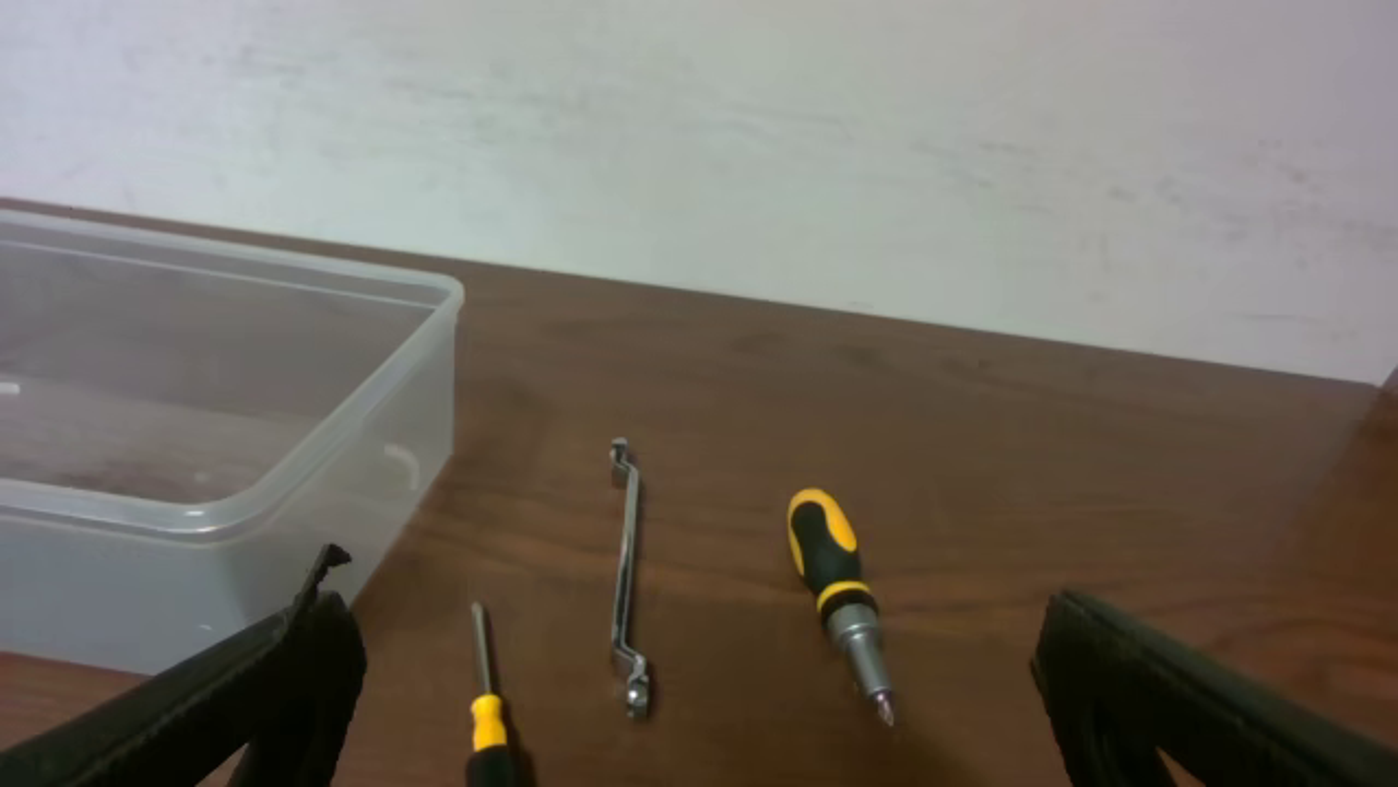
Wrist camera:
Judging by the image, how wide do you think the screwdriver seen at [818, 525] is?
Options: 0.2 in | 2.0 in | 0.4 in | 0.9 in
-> 0.9 in
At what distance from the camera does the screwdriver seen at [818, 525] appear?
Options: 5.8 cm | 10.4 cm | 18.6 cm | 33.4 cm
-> 33.4 cm
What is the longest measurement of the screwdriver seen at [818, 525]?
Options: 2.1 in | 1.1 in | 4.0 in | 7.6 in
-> 4.0 in
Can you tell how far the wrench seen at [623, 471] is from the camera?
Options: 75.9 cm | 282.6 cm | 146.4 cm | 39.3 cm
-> 39.3 cm
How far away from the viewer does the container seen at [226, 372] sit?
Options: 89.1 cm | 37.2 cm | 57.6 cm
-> 37.2 cm
